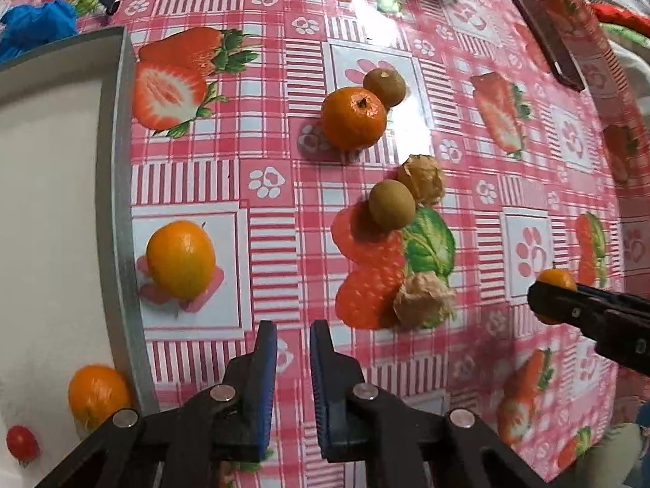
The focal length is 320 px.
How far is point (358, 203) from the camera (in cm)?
18.4
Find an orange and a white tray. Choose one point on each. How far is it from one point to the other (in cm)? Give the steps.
Orange: at (179, 251), depth: about 13.6 cm
White tray: at (17, 256), depth: about 14.4 cm
Difference across the image: about 11.9 cm
Depth difference = 14.4 - 13.6 = 0.8 cm
Distance = sqrt(difference across the image^2 + depth difference^2) = sqrt(11.9^2 + 0.8^2) = 11.9 cm
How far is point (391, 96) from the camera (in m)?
0.173
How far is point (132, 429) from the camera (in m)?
0.059
